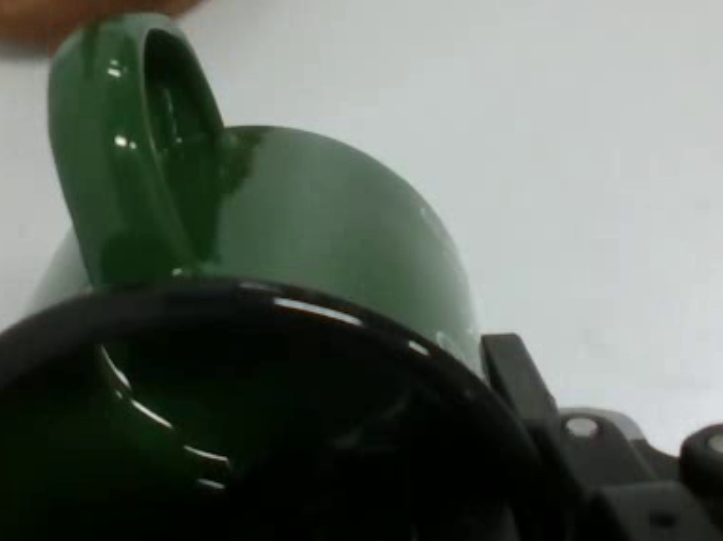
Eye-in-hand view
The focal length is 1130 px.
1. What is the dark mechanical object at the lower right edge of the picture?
Part of a robotic gripper.
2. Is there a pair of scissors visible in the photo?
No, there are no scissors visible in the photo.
3. Straight-line distance, the spot at pixel (x=506, y=151) to the green mug seen at (x=250, y=305)? Reply in plain English.
It comes to 20.6 cm.
4. Is the spot at pixel (x=509, y=183) at a shallower depth than the spot at pixel (x=427, y=355)? Reply YES or NO.
NO.
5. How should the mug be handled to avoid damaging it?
Grip it gently but securely.
6. At what distance from the camera does the green mug seen at (x=250, y=305) appear? Reply in plain English.
13.0 cm from the camera.
